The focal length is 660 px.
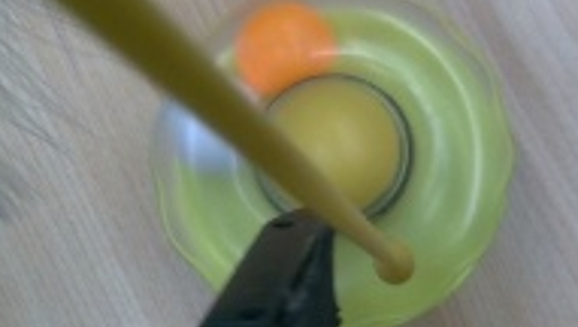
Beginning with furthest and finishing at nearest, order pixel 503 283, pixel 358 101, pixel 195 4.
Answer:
pixel 195 4
pixel 503 283
pixel 358 101

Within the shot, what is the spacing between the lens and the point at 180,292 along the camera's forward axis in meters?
0.208

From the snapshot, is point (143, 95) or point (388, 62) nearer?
point (388, 62)

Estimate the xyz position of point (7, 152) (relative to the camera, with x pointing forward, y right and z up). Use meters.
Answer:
(0.219, -0.082, 0.003)

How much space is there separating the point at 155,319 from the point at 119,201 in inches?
1.47

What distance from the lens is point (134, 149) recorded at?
0.216 meters

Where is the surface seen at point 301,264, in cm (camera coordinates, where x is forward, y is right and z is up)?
(8.7, 0.2, -1.3)

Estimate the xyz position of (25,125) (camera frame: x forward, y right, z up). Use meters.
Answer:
(0.219, -0.077, 0.011)

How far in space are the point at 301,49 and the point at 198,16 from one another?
0.071m

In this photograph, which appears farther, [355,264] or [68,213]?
[68,213]

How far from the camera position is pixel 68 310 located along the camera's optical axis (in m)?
0.210

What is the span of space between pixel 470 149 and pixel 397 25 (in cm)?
3.4

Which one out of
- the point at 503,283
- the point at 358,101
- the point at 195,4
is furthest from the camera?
the point at 195,4

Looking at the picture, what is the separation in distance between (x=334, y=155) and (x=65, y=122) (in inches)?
4.05

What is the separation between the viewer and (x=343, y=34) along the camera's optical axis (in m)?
0.160

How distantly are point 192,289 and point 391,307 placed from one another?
72 mm

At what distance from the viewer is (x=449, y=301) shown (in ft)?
0.661

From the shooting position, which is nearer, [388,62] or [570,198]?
[388,62]

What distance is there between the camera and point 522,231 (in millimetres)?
203

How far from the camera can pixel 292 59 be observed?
0.526 ft

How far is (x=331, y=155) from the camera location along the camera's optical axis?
15.1cm

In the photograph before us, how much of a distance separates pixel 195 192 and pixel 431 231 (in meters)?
0.056

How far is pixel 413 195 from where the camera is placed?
156 mm
